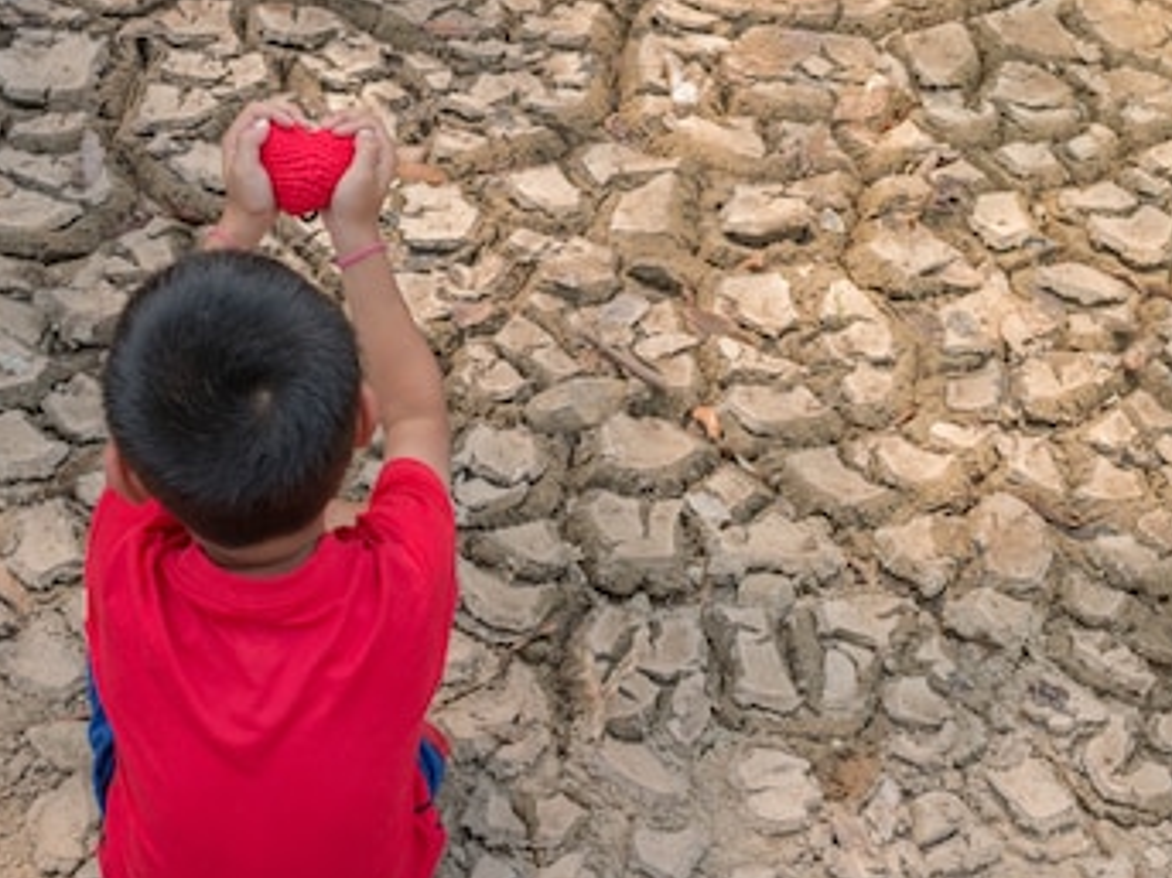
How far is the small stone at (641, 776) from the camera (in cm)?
232.4
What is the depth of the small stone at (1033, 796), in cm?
234.8
